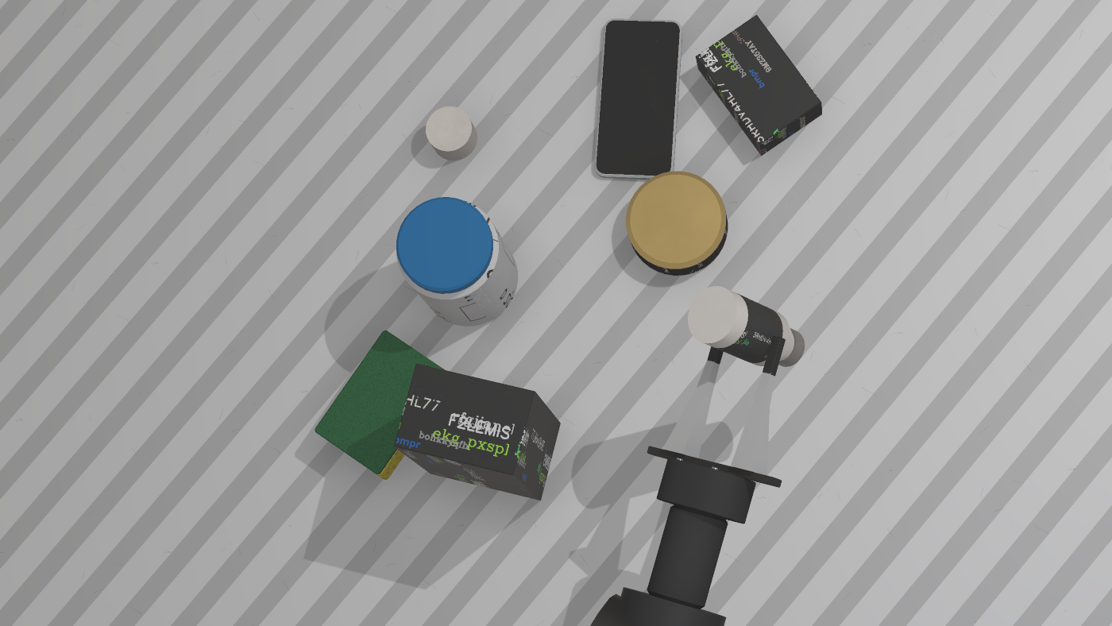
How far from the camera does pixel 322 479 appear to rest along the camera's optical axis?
198.5 centimetres

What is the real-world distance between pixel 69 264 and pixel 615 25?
1.723 feet

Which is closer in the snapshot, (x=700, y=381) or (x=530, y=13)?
(x=700, y=381)

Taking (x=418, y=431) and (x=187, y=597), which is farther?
(x=187, y=597)

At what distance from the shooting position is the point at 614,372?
6.469ft

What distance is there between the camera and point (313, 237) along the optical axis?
2.028 metres

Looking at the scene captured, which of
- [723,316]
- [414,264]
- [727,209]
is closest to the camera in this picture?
[723,316]

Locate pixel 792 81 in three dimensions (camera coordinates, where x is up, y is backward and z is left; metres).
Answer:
(0.196, -1.964, -0.200)

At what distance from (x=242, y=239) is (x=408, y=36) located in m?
0.232

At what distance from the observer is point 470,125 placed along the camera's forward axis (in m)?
1.999

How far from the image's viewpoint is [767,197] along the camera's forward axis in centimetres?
198.5

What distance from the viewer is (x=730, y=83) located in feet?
6.464

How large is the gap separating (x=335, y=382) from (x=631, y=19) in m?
0.408

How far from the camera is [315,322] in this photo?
6.604 feet

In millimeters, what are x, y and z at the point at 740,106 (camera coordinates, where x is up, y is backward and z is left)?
(175, -1965, -156)

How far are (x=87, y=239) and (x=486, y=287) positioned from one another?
0.395 m

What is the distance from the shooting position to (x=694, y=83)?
6.606 ft

